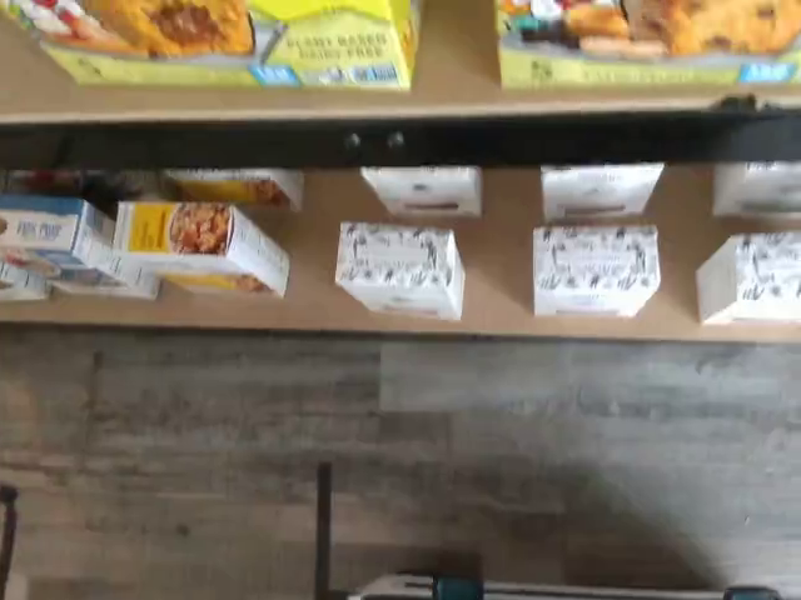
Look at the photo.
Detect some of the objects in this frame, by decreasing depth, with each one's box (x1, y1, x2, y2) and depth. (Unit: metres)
1. white and yellow box: [0, 261, 50, 302]; 0.980 m
2. white and yellow box: [165, 169, 304, 211]; 0.948 m
3. white and yellow box: [362, 166, 482, 216]; 0.906 m
4. white and yellow box: [542, 164, 663, 221]; 0.857 m
5. white and yellow box: [0, 195, 159, 300]; 0.837 m
6. white and yellow box: [713, 162, 801, 218]; 0.830 m
7. white and yellow box: [114, 201, 289, 296]; 0.815 m
8. white and yellow box: [335, 222, 466, 320]; 0.790 m
9. white and yellow box: [533, 226, 661, 316]; 0.760 m
10. white and yellow box: [696, 232, 801, 324]; 0.734 m
11. yellow food box: [0, 0, 421, 89]; 0.286 m
12. yellow food box: [496, 0, 801, 89]; 0.276 m

